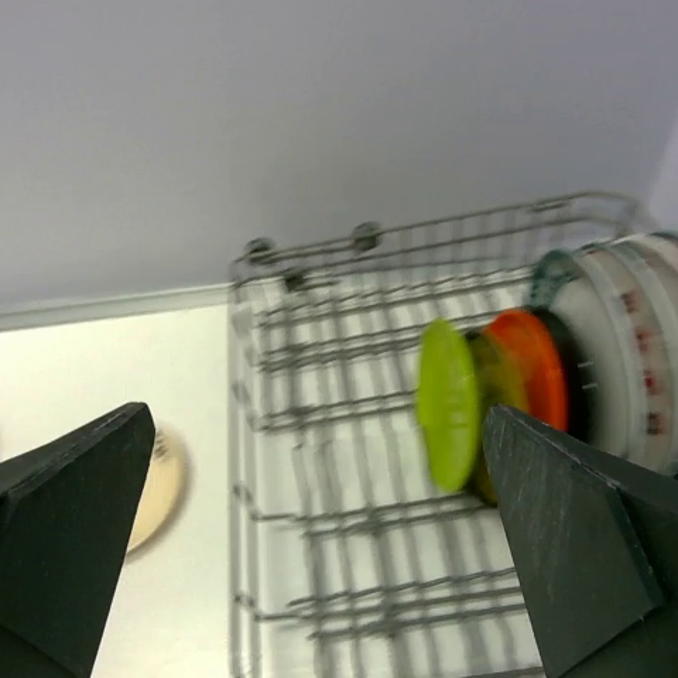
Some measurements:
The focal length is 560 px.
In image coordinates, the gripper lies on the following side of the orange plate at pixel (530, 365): left.
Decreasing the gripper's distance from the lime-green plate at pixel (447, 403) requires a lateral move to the right.
